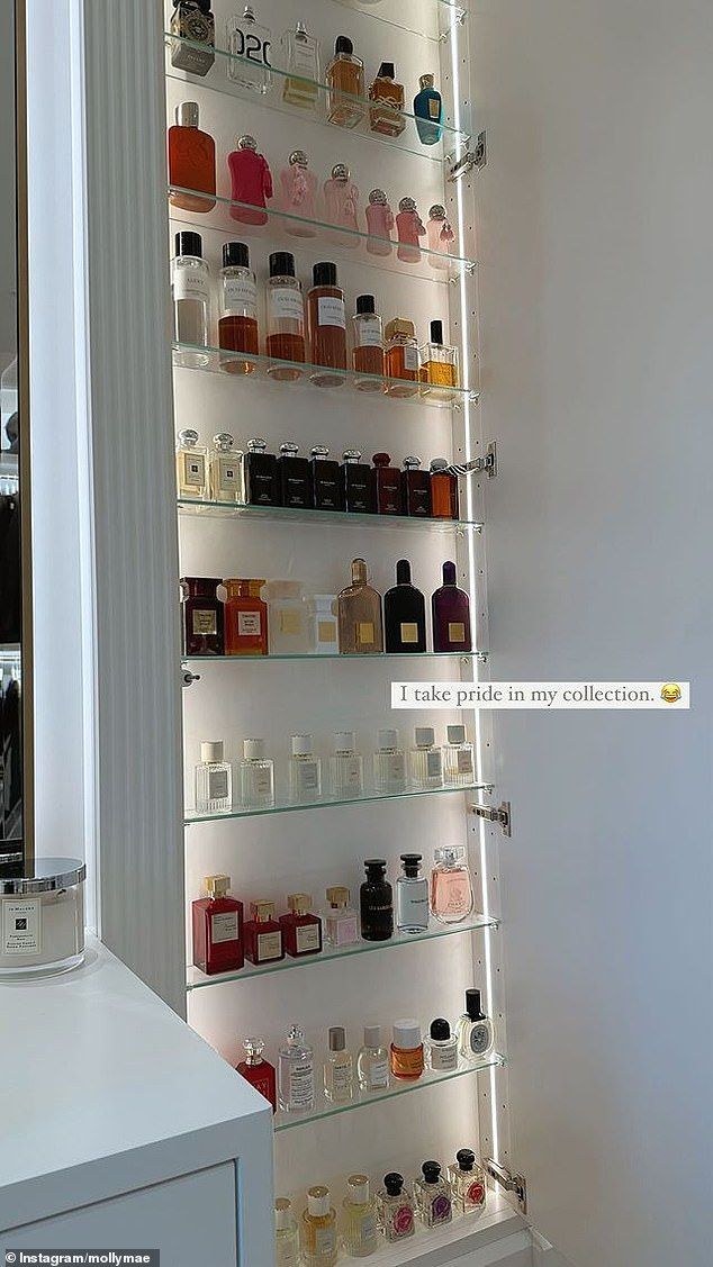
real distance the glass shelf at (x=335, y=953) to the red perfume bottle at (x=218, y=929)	0.2 m
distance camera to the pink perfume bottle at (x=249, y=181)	1.8 m
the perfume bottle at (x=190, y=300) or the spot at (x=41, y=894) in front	the spot at (x=41, y=894)
